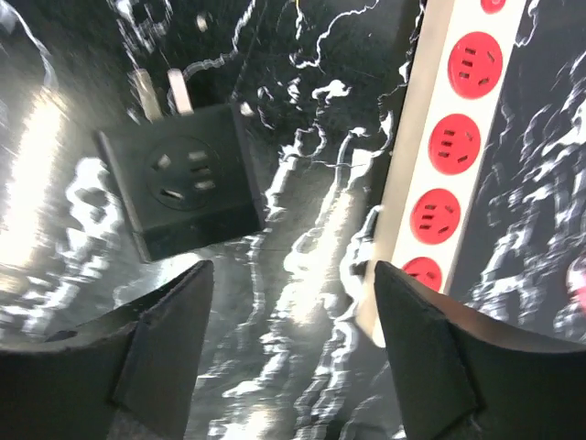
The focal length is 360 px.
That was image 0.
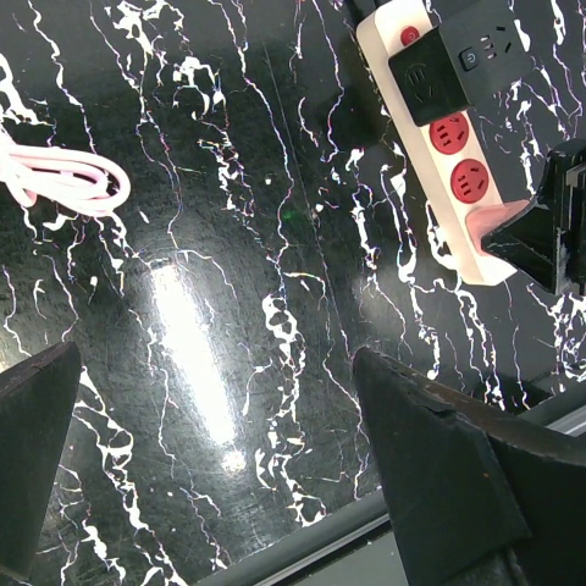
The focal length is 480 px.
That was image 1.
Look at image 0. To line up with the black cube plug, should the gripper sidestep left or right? left
